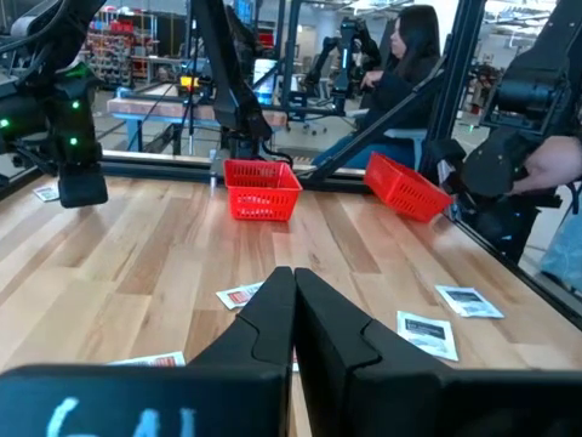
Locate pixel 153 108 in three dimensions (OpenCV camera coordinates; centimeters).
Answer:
(-61.5, -48.9, 171.1)

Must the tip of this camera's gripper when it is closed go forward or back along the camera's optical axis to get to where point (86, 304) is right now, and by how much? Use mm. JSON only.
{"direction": "forward", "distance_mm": 264}

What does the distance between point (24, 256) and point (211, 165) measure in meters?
0.39

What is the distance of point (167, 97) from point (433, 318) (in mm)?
1783

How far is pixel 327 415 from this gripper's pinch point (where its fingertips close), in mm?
41

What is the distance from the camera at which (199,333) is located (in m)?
0.35

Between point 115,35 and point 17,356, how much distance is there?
4002 millimetres

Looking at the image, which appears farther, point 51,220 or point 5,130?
point 51,220

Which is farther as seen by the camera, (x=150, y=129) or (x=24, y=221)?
(x=150, y=129)

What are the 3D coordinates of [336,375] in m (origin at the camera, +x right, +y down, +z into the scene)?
(0.008, 0.027, 0.067)

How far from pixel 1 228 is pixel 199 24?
41.0 cm

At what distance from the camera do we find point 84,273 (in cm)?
42.1

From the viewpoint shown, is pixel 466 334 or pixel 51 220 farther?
pixel 51 220

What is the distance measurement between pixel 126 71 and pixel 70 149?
3687 mm

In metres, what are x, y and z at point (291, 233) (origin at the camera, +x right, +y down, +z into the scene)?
(0.000, 0.023, 0.581)

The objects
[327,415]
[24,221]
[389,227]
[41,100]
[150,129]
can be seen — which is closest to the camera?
[327,415]

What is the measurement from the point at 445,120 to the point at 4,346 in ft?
2.46

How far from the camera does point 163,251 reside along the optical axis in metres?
0.49

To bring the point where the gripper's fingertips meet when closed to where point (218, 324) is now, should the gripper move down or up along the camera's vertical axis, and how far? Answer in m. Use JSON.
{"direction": "down", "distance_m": 0.081}

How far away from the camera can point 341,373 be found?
6.5 centimetres

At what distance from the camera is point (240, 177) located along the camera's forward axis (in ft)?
2.30

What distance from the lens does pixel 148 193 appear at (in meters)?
0.67

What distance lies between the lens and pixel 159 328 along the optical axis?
0.35 meters

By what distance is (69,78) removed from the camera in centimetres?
46.8

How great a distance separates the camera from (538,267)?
8.387ft

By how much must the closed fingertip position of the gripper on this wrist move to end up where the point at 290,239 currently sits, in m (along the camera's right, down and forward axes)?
(-0.004, 0.010, 0.454)

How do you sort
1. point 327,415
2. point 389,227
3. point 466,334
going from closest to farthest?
point 327,415 < point 466,334 < point 389,227
